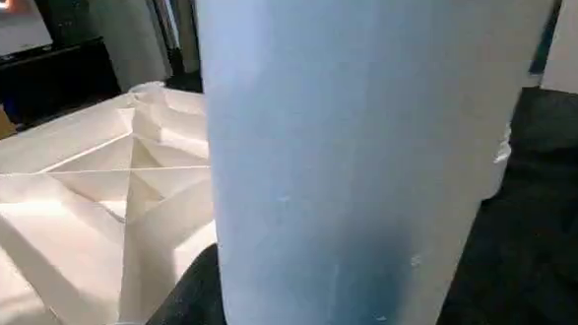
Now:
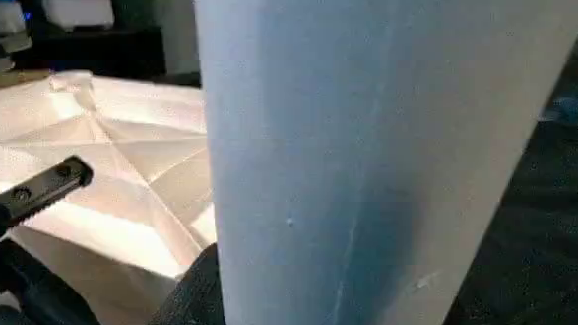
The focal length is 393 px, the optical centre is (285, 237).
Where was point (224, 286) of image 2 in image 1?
on the gripper
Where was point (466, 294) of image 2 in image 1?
on the gripper
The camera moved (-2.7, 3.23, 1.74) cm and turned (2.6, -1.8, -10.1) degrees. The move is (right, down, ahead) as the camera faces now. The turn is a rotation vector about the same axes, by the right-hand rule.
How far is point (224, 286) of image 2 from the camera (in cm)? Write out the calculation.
Same point in image 1: it moves with the camera, so can't triangulate
Estimated depth ≈ 6.8 cm
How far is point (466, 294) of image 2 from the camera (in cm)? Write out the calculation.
Same point in image 1: it moves with the camera, so can't triangulate
Estimated depth ≈ 7.8 cm
